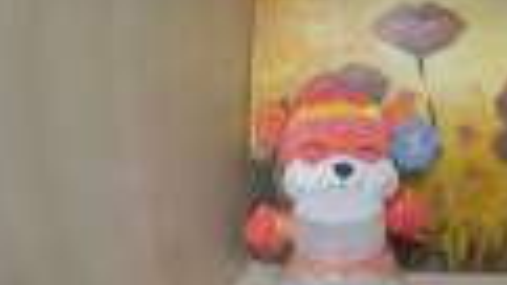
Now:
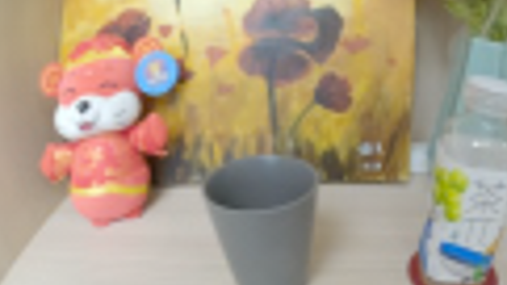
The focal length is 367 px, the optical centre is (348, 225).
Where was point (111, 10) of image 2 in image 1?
[330, 59]
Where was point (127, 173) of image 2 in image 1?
[377, 255]
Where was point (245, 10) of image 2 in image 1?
[496, 92]
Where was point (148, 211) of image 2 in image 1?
out of view
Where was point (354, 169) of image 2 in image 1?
out of view
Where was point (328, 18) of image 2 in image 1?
out of view
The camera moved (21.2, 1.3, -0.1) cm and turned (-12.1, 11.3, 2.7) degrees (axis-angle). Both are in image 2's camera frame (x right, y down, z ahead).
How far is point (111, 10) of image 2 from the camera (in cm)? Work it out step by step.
In image 1: (330, 59)
Lens distortion: too large to triangulate
Depth by eye ~ 34.4 cm
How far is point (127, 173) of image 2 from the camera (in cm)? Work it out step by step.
In image 1: (377, 255)
Lens distortion: too large to triangulate
Depth by eye ~ 36.2 cm
